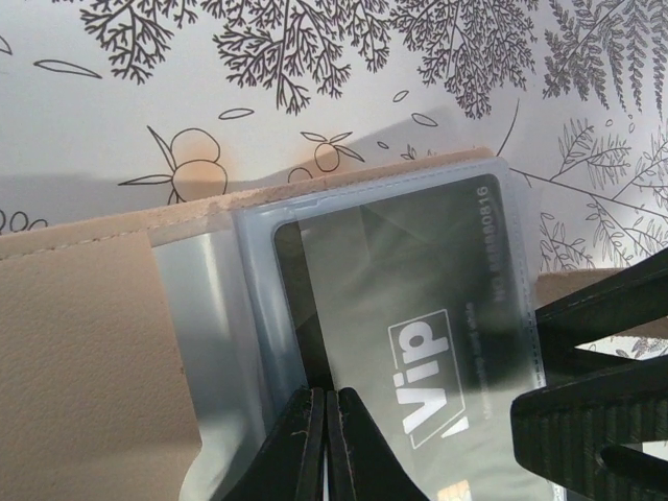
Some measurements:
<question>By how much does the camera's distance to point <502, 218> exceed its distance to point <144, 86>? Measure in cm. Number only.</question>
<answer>2.8</answer>
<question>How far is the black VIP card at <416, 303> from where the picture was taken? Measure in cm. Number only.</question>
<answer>10.2</answer>
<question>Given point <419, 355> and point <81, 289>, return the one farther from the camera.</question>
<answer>point <419, 355></answer>
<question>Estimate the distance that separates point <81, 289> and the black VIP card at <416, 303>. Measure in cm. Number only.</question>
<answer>6.7</answer>
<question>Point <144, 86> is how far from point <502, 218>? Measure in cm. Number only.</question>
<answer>8.4</answer>
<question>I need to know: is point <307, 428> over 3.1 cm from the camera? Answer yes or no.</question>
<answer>Yes</answer>
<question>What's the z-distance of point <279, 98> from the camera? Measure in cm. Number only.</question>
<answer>9.7</answer>
